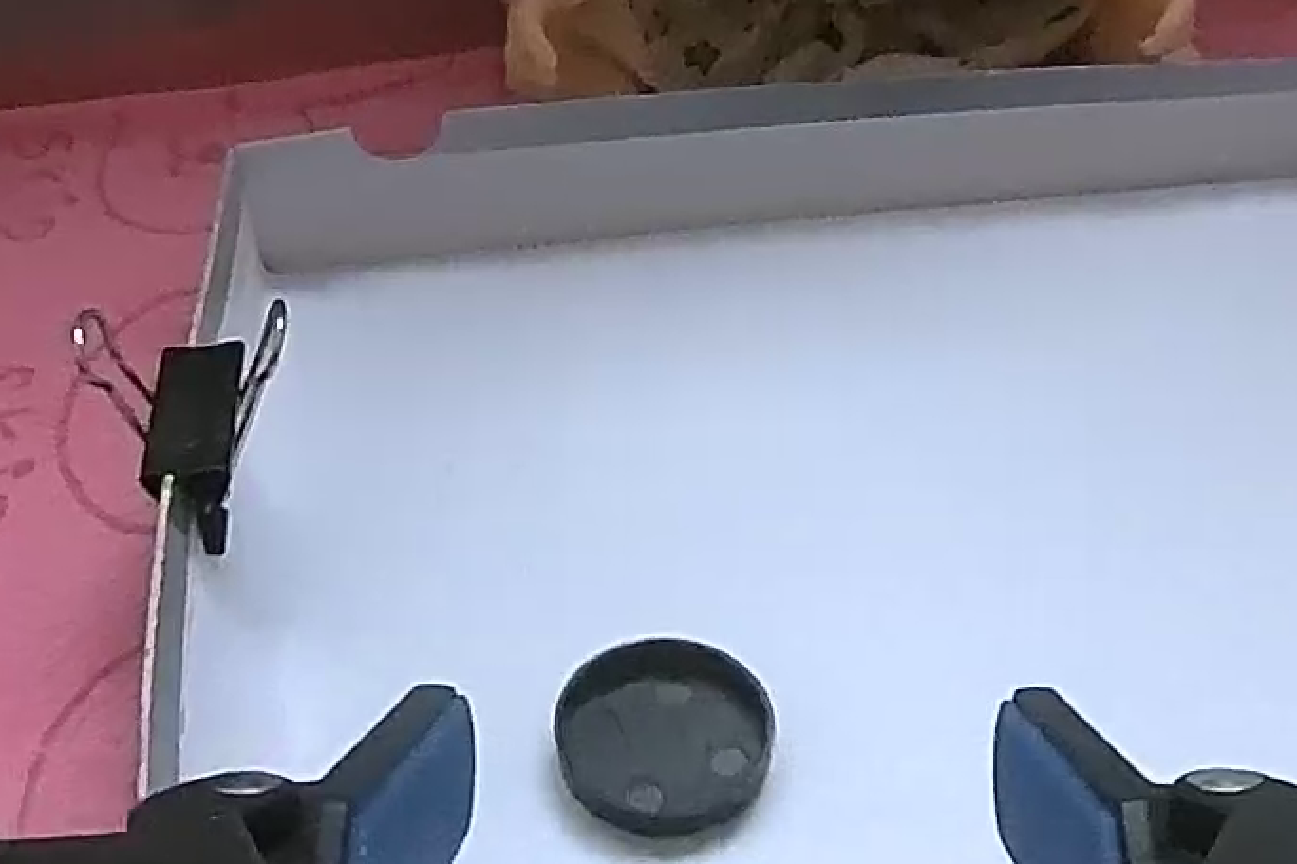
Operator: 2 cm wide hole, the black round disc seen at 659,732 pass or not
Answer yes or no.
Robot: No.
